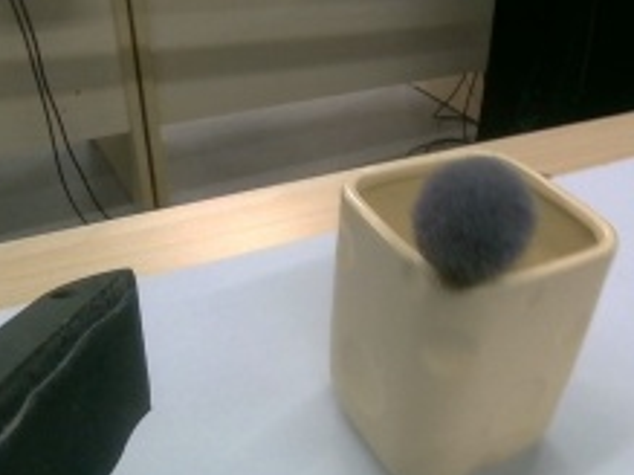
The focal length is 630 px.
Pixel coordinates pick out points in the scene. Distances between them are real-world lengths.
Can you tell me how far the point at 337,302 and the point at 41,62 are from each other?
1222 millimetres

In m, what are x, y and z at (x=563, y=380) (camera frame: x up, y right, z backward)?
(-0.057, 0.097, -0.239)

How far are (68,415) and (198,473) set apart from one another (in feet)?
0.65

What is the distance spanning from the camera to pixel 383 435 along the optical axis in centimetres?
24.0

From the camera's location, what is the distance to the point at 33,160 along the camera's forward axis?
5.883ft

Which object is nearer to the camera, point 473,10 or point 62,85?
point 62,85

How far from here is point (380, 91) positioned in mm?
2242

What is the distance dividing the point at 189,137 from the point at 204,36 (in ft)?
1.68

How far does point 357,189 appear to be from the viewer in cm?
23.5

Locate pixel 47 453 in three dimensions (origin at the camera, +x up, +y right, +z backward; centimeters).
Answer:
(-2.3, -2.9, -7.0)

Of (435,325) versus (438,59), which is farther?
(438,59)

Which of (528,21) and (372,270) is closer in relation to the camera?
(372,270)

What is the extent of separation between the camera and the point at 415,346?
0.20 m

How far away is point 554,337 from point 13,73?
4.228ft

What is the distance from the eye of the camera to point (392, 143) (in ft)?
6.55

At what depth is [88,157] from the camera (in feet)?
5.69

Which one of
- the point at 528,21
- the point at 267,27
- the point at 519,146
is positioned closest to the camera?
the point at 519,146

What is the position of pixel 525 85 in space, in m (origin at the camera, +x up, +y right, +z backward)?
(0.357, 0.490, -1.444)

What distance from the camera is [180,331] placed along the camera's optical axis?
1.056 ft

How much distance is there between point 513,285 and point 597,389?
146 millimetres

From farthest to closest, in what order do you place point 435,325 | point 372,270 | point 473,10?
point 473,10
point 372,270
point 435,325

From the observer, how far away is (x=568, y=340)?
0.728ft

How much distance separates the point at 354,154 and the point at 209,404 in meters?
1.67
